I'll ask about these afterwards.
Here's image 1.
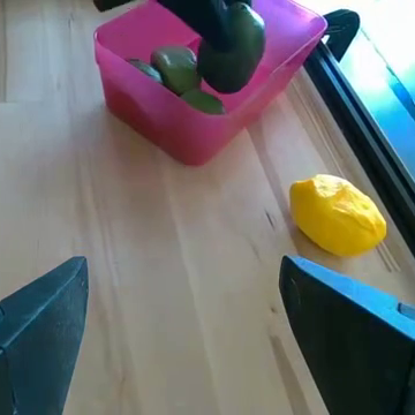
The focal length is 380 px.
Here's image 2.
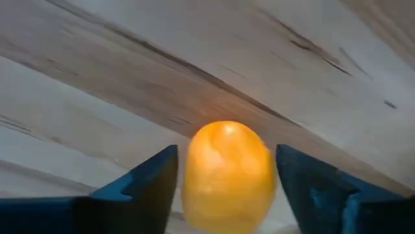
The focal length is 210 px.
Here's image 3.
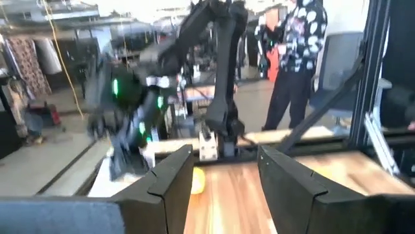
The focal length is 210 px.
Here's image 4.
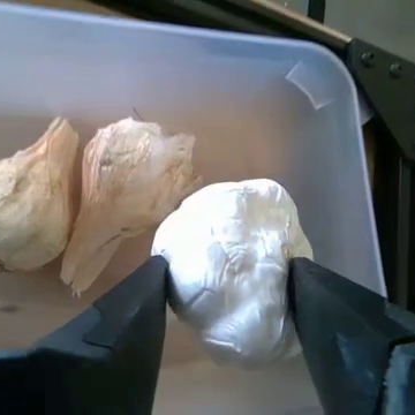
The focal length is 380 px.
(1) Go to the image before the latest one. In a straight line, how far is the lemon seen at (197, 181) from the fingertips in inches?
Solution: 15.0
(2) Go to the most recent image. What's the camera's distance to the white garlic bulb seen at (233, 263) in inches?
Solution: 3.8
